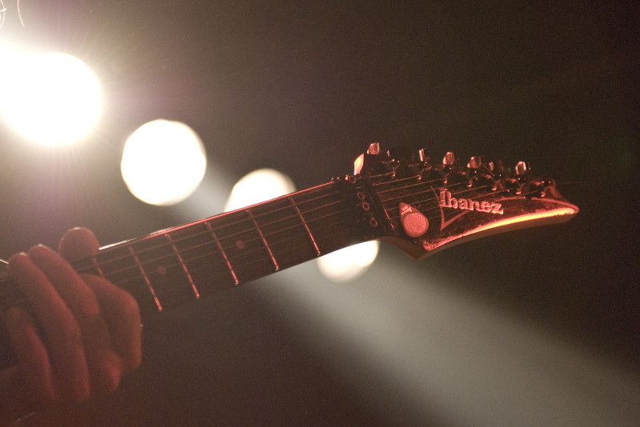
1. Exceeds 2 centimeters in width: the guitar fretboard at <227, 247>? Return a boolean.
True
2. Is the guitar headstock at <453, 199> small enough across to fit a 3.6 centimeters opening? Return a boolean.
False
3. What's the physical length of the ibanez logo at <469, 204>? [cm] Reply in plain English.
close to 5.4 centimeters
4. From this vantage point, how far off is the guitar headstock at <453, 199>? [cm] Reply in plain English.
32.6 centimeters from the camera.
